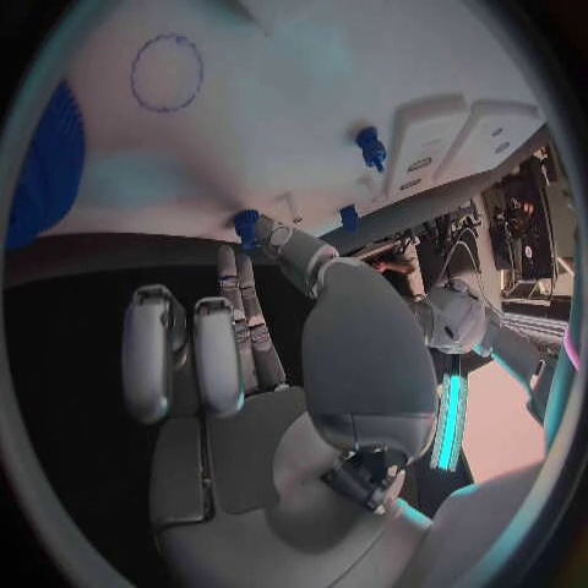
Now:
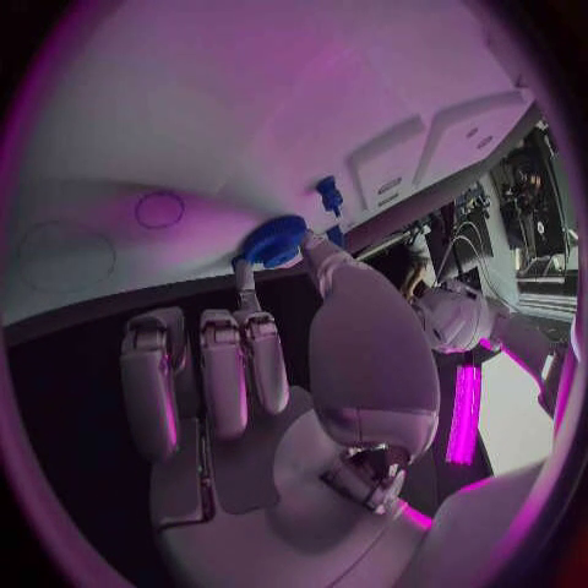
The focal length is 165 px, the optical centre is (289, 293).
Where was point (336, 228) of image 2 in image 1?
[351, 208]
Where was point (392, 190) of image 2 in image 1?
[419, 172]
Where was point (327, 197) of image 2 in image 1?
[369, 150]
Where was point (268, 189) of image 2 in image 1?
[315, 108]
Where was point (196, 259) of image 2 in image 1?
[194, 197]
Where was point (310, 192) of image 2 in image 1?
[350, 142]
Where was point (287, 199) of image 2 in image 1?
[326, 137]
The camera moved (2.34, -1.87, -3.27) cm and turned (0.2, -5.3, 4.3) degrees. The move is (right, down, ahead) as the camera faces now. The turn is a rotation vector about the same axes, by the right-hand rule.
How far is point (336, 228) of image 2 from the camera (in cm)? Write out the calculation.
Same point in image 1: (351, 208)
Lens distortion: too large to triangulate
Depth ≈ 19.9 cm
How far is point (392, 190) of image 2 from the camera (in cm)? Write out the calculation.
Same point in image 1: (419, 172)
Lens distortion: too large to triangulate
Depth ≈ 13.4 cm
